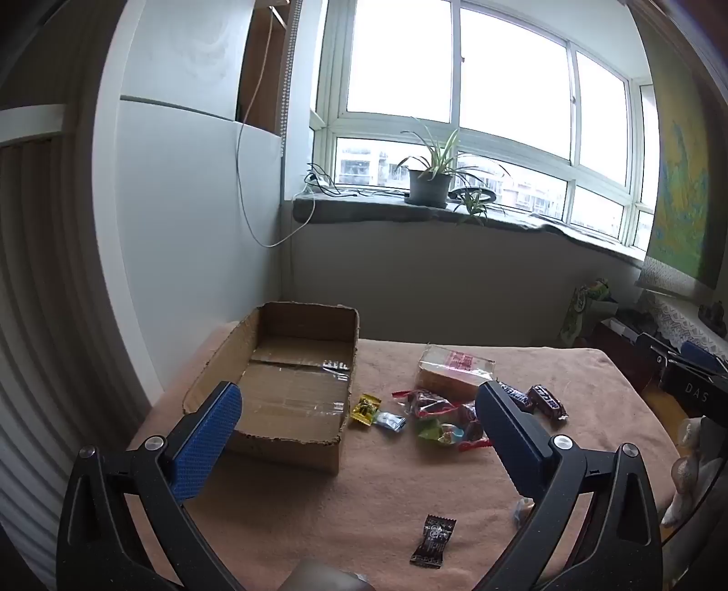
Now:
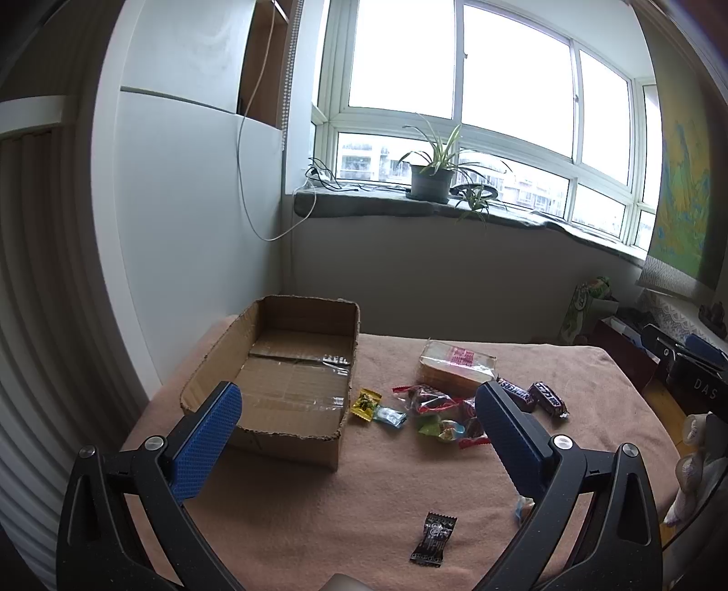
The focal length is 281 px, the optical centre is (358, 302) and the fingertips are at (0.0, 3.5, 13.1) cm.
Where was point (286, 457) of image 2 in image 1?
[287, 461]
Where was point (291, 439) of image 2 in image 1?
[292, 444]
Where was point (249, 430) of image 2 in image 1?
[250, 436]
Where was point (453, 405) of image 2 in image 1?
[452, 409]
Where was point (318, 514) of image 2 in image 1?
[319, 518]
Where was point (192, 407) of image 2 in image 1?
[193, 409]
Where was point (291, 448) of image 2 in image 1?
[292, 452]
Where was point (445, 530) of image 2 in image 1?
[444, 532]
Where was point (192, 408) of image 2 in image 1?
[193, 411]
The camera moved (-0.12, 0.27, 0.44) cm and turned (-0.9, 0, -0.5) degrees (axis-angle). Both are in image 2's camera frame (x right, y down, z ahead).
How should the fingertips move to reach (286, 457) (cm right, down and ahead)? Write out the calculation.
Same point in image 1: (287, 461)
Lens distortion: too large to triangulate
Estimated depth ~ 23.5 cm
Right of the camera ~ -7.0 cm
Down from the camera ~ 15.0 cm
Offset = (right, down, depth) - fingertips = (-7.0, 15.0, 23.5) - (0.0, 3.5, 13.1) = (-7.0, 11.5, 10.4) cm
Between the fingers? no
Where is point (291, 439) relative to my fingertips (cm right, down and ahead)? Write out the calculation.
Same point in image 1: (292, 444)
Lens distortion: too large to triangulate
Estimated depth ~ 21.4 cm
Right of the camera ~ -5.8 cm
Down from the camera ~ 11.8 cm
Offset = (right, down, depth) - fingertips = (-5.8, 11.8, 21.4) - (0.0, 3.5, 13.1) = (-5.8, 8.3, 8.3) cm
Between the fingers? no
